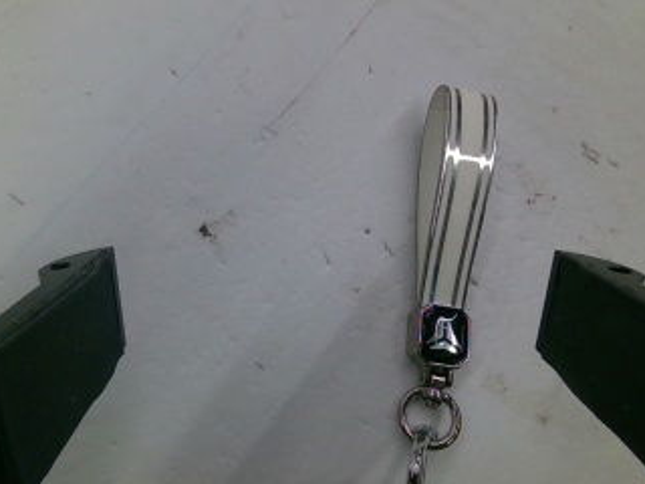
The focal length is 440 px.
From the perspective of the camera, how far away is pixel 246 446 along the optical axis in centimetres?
12.0

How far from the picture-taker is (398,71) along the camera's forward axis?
16.6 cm

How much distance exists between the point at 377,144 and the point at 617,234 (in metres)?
0.092

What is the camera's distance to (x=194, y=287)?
0.129m

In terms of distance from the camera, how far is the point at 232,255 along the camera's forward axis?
0.134m

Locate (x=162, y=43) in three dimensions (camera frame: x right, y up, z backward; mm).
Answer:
(-56, 70, -149)

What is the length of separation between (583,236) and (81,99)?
17.9 cm

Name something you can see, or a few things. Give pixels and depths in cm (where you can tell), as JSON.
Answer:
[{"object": "small black emblem plate", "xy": [446, 333], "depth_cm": 13.1}, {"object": "metal ring", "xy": [426, 410]}, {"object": "key fob strap", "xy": [454, 202], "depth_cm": 13.7}]

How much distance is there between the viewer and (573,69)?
7.21 inches

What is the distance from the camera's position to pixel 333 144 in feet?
0.497

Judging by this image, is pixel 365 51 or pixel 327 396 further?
pixel 365 51

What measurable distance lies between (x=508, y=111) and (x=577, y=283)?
0.099 m

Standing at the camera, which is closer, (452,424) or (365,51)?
(452,424)

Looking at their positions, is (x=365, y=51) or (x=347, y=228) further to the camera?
(x=365, y=51)

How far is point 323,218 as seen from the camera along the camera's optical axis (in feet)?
0.471

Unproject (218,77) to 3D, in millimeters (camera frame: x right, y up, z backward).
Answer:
(-36, 57, -150)

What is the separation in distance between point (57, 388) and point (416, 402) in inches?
3.93

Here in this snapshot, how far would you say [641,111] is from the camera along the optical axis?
18.4cm
